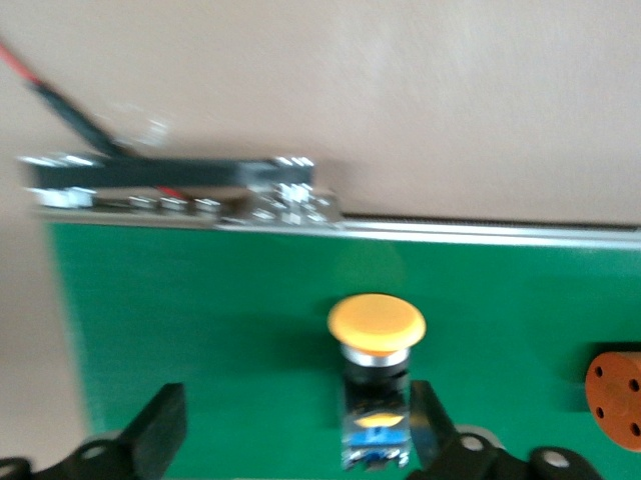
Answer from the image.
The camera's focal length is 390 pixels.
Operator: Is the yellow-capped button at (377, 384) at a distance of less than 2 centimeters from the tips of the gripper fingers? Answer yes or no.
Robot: no
